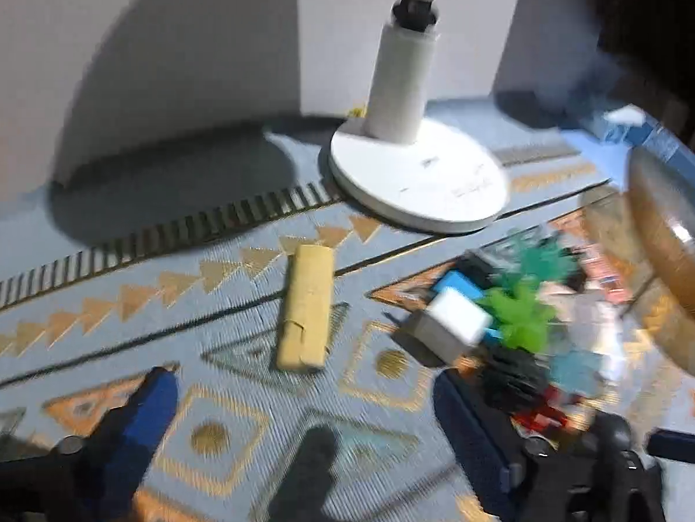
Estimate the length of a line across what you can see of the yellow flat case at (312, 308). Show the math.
Actual size ≈ 2.7 cm
Edge pixels: (282, 305), (332, 311)
Apparent size = √((332 - 282)² + (311 - 305)²) = 50 px
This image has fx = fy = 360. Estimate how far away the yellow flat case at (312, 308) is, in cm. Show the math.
Depth = focal length × actual size / apparent size = 360 × 2.7 / 50 = 19.4 cm
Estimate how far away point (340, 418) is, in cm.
16.3
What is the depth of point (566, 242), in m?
0.252
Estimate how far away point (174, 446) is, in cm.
15.0
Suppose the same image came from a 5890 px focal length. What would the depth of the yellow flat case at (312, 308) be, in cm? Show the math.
Depth = focal length × actual size / apparent size = 5890 × 2.7 / 50 = 318.1 cm
